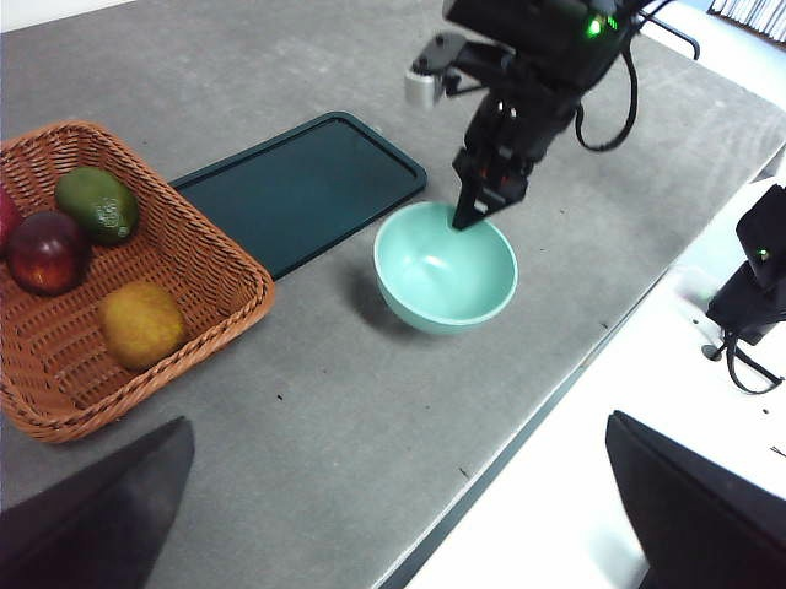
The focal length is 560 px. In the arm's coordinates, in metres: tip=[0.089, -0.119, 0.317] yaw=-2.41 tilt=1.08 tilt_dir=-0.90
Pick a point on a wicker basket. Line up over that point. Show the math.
Wicker basket: at (186, 263)
Where the gripper would land: below the image
Gap right in the image ≈ -0.164 m
Gap up in the image ≈ 0.286 m
Image right, in the arm's axes = (cos(yaw), sin(yaw)) = (cos(-2.41), sin(-2.41)) = (-0.744, -0.668)
Image up, in the arm's axes = (-sin(yaw), cos(yaw)) = (0.668, -0.744)
Move = gap right · image right + gap up · image up = -0.164 · (-0.744, -0.668) + 0.286 · (0.668, -0.744) = (0.313, -0.103) m
Goal = tip + move = (0.089, -0.119) + (0.313, -0.103) = (0.402, -0.222) m
Distance to move = √(0.313² + (-0.103)²) = 0.330 m
Lined up before moving (within 0.02 m)? 0.330 ≥ 0.02, so no
